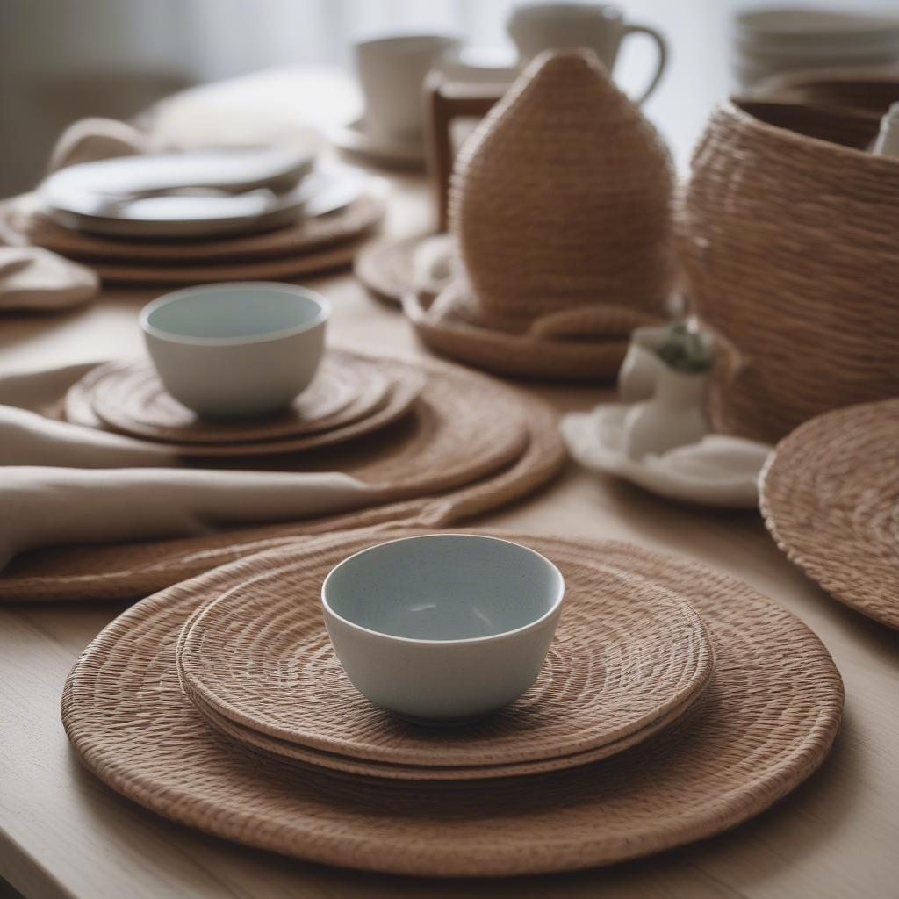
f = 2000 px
Question: How far apart, point to point, are the white mug seen at (x=398, y=82) and the stacked woven placemat seen at (x=478, y=787)? (in cm)
Answer: 113

Question: Check the photo: how much farther is pixel (x=809, y=41) than the conical woven object seen at (x=563, y=196)? (in cm)
Answer: 49

Question: How far does the white saucer seen at (x=203, y=210) lie from the point of view of this shot? (in cm)
Answer: 164

Question: Find the real distance, not the image one, between the woven wicker placemat seen at (x=472, y=820) and the white ceramic bowl seen at (x=442, y=624). (in cm)
Answer: 12

Question: What's the distance to the white mug seen at (x=398, y=82) from the camera position? (in cm)
Answer: 192

Question: the depth at the white ceramic bowl seen at (x=442, y=624)? (in cm)
Answer: 97

Question: What is the Euclidean distance between pixel (x=385, y=133) and the conical woven object seen at (x=563, y=196)? (in cm)
Answer: 65

